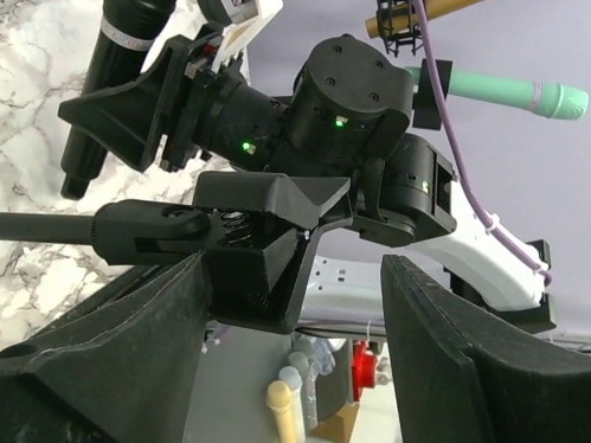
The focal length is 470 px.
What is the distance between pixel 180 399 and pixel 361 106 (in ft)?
0.631

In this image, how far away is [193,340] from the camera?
12.6 centimetres

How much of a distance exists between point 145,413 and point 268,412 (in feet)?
2.950

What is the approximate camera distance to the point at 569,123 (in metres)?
0.687

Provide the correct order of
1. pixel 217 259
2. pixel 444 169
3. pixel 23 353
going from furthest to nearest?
1. pixel 444 169
2. pixel 217 259
3. pixel 23 353

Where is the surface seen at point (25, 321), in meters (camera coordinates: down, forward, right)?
(0.085, 0.405, -0.228)

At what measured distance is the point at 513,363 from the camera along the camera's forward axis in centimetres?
6.1

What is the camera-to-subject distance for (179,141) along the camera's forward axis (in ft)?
1.070

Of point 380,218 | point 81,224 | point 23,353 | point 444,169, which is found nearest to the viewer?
point 23,353

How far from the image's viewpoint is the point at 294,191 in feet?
0.451

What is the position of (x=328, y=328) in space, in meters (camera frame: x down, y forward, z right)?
(0.216, 0.945, 0.068)

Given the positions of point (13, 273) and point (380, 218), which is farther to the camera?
point (13, 273)

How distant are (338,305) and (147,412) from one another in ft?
1.591

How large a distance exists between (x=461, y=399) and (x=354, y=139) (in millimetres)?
230

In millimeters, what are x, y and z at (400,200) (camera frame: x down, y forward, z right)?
(-15, 328, 75)

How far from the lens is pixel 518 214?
2.513 ft

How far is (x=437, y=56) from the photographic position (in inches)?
28.08

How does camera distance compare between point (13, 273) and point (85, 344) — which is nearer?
point (85, 344)

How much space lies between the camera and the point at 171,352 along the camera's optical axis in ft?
0.350

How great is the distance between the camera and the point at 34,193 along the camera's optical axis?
406 mm

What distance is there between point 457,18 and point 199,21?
1.260 ft

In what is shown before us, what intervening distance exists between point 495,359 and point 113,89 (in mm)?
323

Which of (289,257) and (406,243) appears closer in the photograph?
(289,257)
